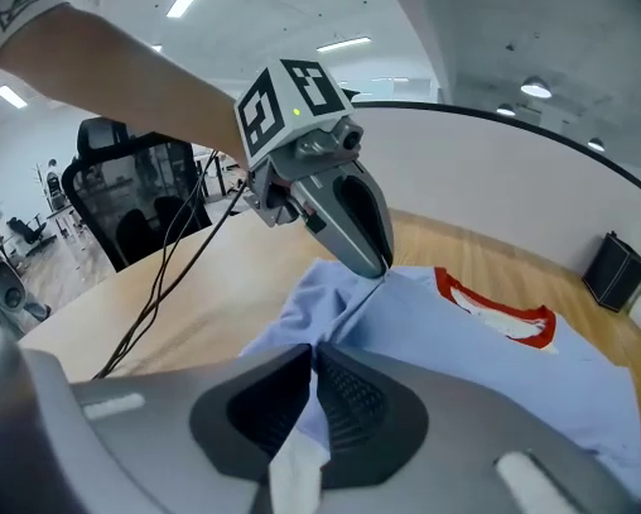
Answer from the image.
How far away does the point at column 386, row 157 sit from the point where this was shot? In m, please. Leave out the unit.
0.402
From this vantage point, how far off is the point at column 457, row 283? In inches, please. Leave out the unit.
9.0
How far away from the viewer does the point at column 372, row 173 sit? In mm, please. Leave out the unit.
443
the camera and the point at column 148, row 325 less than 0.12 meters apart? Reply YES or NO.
NO
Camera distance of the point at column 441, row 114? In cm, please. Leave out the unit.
28.8
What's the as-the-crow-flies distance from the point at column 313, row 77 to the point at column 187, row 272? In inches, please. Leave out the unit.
11.8
